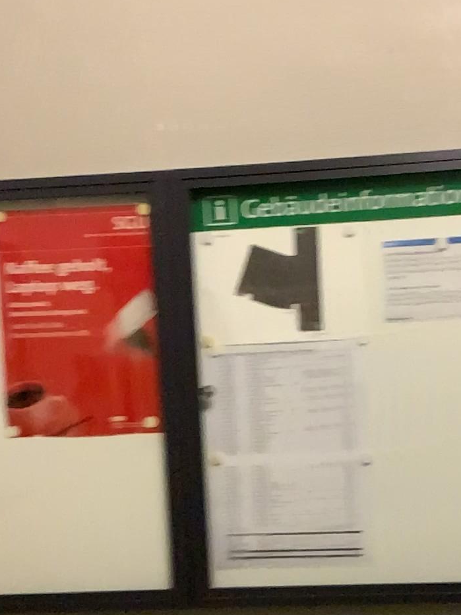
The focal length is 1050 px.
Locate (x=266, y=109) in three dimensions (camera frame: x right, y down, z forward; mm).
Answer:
(93, -497, 2719)

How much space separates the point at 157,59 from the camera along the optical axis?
277cm

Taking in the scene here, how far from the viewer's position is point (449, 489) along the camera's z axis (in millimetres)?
2591

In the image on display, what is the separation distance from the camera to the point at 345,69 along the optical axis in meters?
2.69

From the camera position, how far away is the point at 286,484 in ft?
8.75

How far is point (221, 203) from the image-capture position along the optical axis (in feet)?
8.94

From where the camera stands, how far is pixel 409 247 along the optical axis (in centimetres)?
264

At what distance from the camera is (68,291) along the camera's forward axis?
279 centimetres

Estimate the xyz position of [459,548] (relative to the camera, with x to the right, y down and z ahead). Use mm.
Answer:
(578, 610, 2584)

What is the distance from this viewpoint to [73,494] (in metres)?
2.77

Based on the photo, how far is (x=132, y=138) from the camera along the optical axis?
279cm

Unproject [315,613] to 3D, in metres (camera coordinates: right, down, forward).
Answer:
(0.22, 0.79, 2.65)

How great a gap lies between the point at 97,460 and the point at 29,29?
112 centimetres
